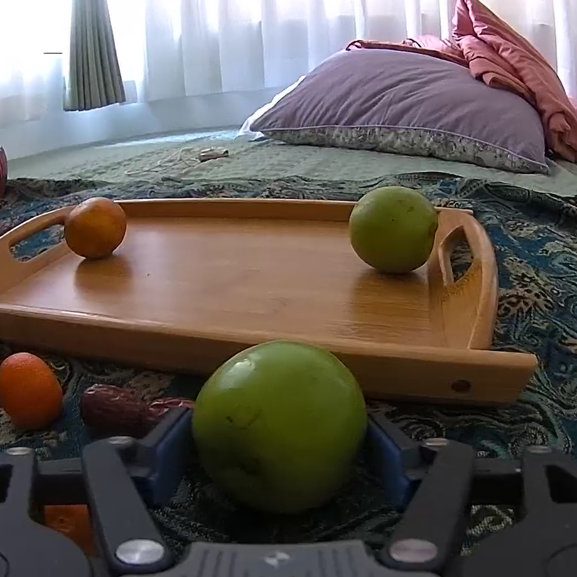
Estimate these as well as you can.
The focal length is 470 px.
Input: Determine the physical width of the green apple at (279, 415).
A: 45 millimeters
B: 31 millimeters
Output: A
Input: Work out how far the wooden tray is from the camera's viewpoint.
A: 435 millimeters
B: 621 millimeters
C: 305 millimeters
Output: C
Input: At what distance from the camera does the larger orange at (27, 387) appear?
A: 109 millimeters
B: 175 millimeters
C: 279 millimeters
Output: B
